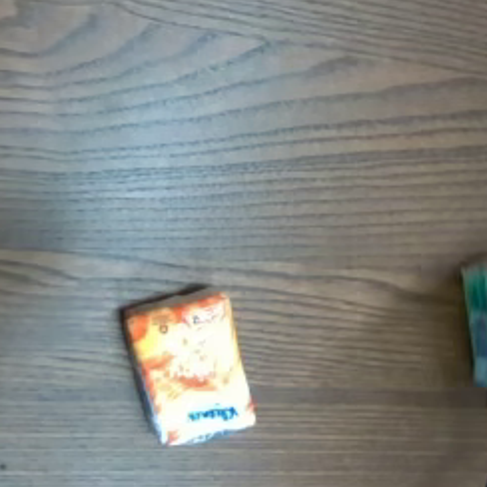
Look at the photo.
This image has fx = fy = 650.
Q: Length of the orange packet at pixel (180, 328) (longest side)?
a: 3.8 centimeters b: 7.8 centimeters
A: b
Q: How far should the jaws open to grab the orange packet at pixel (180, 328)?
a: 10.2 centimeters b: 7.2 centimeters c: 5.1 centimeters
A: c
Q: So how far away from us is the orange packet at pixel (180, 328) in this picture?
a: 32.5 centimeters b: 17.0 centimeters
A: a
